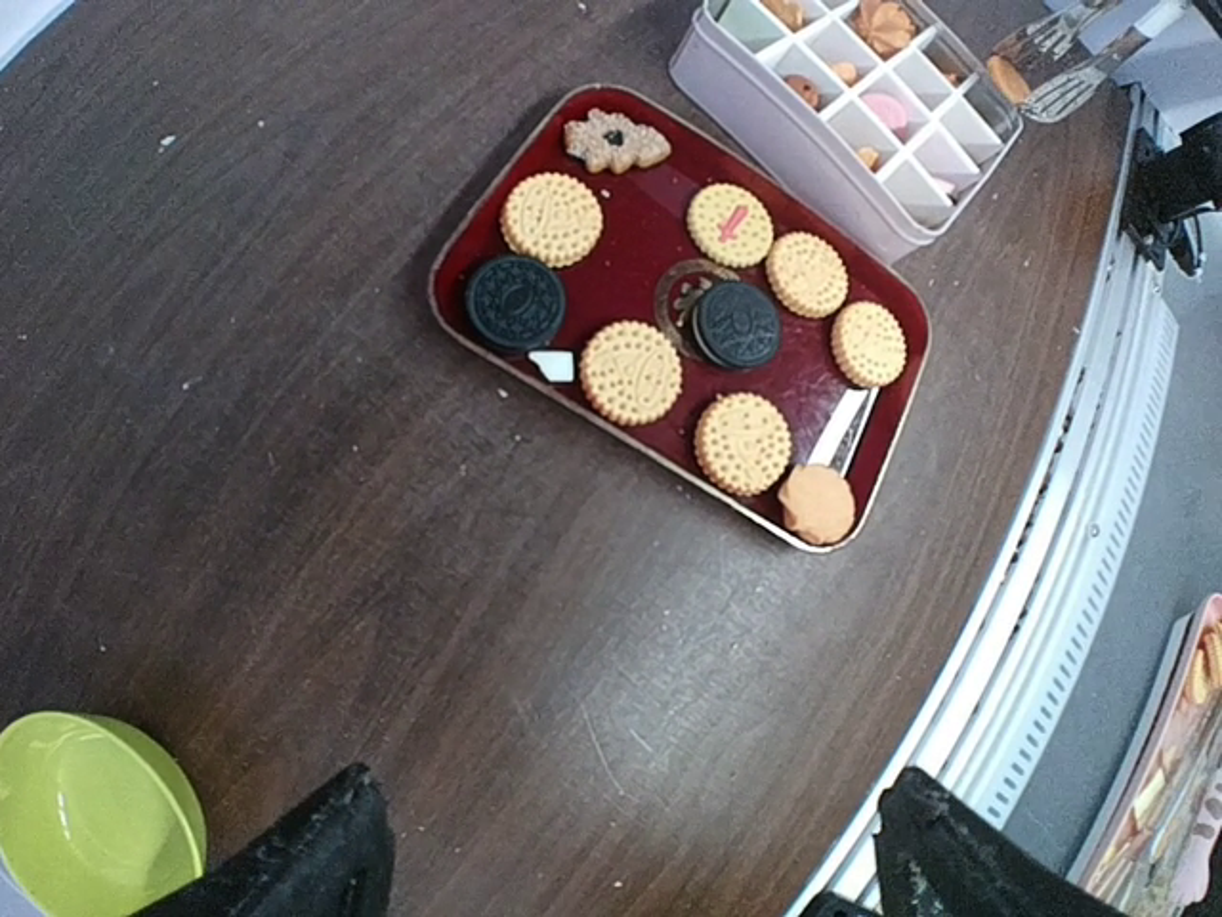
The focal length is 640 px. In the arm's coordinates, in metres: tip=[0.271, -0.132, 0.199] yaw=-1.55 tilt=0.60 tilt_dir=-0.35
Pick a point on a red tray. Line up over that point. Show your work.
Red tray: at (613, 285)
Spot straight below the gripper: (530, 648)
Offset right in the picture ≈ 0.035 m
Offset up in the picture ≈ 0.171 m
Picture right, in the arm's axes = (cos(yaw), sin(yaw)) = (cos(-1.55), sin(-1.55)) = (0.021, -1.000)
Picture up, in the arm's axes = (-sin(yaw), cos(yaw)) = (1.000, 0.021)
Move = offset right · picture right + offset up · picture up = 0.035 · (0.021, -1.000) + 0.171 · (1.000, 0.021) = (0.172, -0.031) m
Target = tip + move = (0.271, -0.132) + (0.172, -0.031) = (0.443, -0.163) m
Distance to move = √(0.172² + (-0.031)²) = 0.175 m
Lined up already (within 0.02 m)? 0.175 ≥ 0.02, so no
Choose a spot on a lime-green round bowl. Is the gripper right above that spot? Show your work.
Lime-green round bowl: at (121, 845)
Spot straight below the gripper: (530, 648)
Offset right in the picture ≈ -0.203 m
Offset up in the picture ≈ -0.107 m
Picture right, in the arm's axes = (cos(yaw), sin(yaw)) = (cos(-1.55), sin(-1.55)) = (0.021, -1.000)
Picture up, in the arm's axes = (-sin(yaw), cos(yaw)) = (1.000, 0.021)
Move = offset right · picture right + offset up · picture up = -0.203 · (0.021, -1.000) + (-0.107) · (1.000, 0.021) = (-0.111, 0.201) m
Target = tip + move = (0.271, -0.132) + (-0.111, 0.201) = (0.160, 0.069) m
Distance to move = √((-0.111)² + 0.201²) = 0.230 m
Lined up (within 0.02 m)? 0.230 ≥ 0.02, so no
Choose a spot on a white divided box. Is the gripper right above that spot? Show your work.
White divided box: at (736, 58)
Spot straight below the gripper: (530, 648)
Offset right in the picture ≈ 0.088 m
Offset up in the picture ≈ 0.294 m
Picture right, in the arm's axes = (cos(yaw), sin(yaw)) = (cos(-1.55), sin(-1.55)) = (0.021, -1.000)
Picture up, in the arm's axes = (-sin(yaw), cos(yaw)) = (1.000, 0.021)
Move = offset right · picture right + offset up · picture up = 0.088 · (0.021, -1.000) + 0.294 · (1.000, 0.021) = (0.296, -0.082) m
Target = tip + move = (0.271, -0.132) + (0.296, -0.082) = (0.567, -0.214) m
Distance to move = √(0.296² + (-0.082)²) = 0.307 m
Lined up (within 0.02 m)? 0.307 ≥ 0.02, so no
